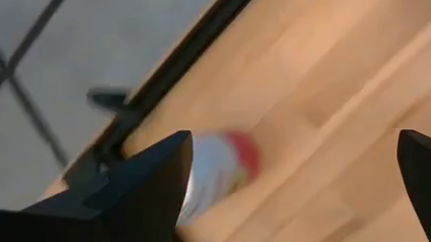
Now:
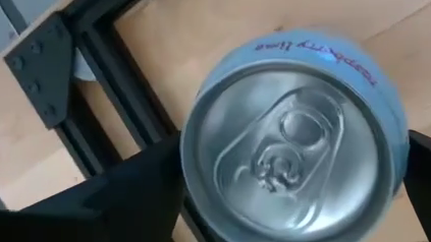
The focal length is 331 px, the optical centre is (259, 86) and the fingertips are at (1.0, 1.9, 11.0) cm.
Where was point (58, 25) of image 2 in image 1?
[89, 154]
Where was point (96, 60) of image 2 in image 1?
[110, 169]
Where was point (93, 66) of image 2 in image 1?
[108, 173]
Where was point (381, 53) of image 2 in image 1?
[262, 133]
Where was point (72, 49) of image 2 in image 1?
[97, 166]
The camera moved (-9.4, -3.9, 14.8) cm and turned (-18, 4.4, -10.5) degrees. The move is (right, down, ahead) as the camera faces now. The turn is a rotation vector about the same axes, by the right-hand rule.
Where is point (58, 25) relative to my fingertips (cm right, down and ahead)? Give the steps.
Match in image 1: (89, 154)
Lens distortion: small, but the point shifts too little to triangulate reliably
Depth by eye ~ 22.1 cm
Right of the camera ~ -13.6 cm
Down from the camera ~ -4.1 cm
From the fingertips = (right, down, depth) - fingertips = (-13.6, -4.1, 22.1) - (1.0, 1.9, 11.0) = (-14.6, -6.0, 11.1) cm
Would closing now pinch that exact spot? no
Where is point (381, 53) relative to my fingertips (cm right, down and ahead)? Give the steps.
Match in image 1: (262, 133)
Lens distortion: small
Corrected for the turn = (262, 133) rotated by (18, -4.4, 10.5) degrees = (237, 26)
Disparity in x = 237 - 381 = -144 px
Pixels from centre = 237 - 259 = -22 px
Depth = (focal length * move right - pixels from centre * move ahead) / disparity = (331 * (-9.4) - (-22) * 14.8) / (-144) = (-3111.4 - (-325.6)) / (-144) = -2785.8 / (-144) = 19.3 cm
Right of the camera = (x - centre x) * depth / focal length = (381 - 259) * 19.3 / 331 = 7.1 cm
Down from the camera = (y - centre y) * depth / focal length = (53 - 86) * 19.3 / 331 = -1.9 cm
From the fingertips = (right, down, depth) - fingertips = (7.1, -1.9, 19.3) - (1.0, 1.9, 11.0) = (6.1, -3.8, 8.3) cm
Would closing now pinch that exact spot? no
